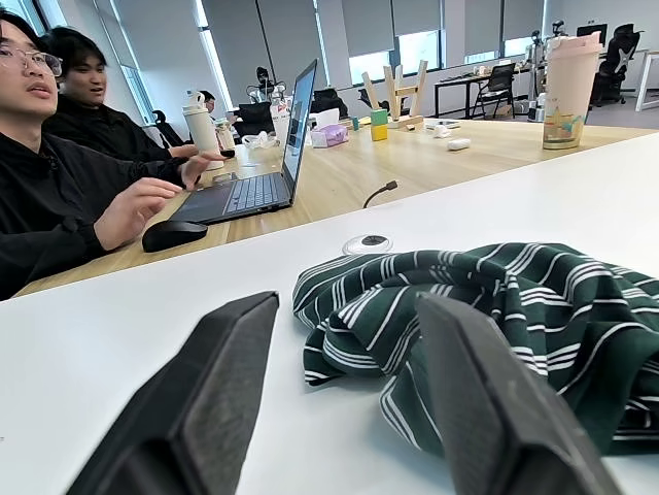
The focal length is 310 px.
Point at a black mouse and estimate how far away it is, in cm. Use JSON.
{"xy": [166, 234], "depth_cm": 48.3}
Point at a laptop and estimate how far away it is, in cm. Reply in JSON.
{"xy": [266, 193], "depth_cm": 62.1}
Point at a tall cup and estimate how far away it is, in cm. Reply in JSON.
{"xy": [573, 57], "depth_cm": 51.0}
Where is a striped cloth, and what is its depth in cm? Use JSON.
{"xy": [578, 317], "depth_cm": 14.4}
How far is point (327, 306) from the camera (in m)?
0.21
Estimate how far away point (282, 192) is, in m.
0.61
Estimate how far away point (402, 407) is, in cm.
14.5
